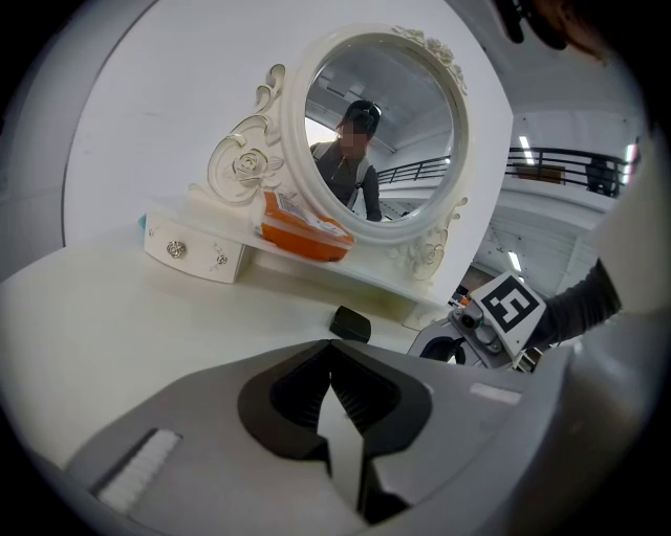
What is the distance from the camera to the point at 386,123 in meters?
3.436

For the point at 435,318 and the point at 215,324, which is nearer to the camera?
the point at 215,324

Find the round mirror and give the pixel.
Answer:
[384, 136]

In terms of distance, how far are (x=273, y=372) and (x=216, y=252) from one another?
20.3 cm

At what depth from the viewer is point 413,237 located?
1.267 ft

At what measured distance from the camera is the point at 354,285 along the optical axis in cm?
41.0

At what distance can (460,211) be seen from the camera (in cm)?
40.5

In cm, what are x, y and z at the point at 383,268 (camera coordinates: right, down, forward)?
(14.2, 0.6, 41.6)

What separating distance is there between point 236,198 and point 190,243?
5.40 inches

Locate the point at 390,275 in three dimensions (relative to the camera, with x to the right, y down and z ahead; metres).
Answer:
(0.169, 0.027, 0.430)

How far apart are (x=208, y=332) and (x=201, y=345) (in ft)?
0.064

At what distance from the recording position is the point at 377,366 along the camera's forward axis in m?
0.064

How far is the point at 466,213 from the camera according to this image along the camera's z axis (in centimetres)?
41.8

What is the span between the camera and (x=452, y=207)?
380 millimetres

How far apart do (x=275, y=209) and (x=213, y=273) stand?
0.138 m

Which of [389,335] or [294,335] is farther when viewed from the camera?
[389,335]

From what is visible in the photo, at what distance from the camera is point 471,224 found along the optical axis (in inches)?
18.09

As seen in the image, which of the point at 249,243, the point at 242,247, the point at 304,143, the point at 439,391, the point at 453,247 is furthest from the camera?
the point at 453,247
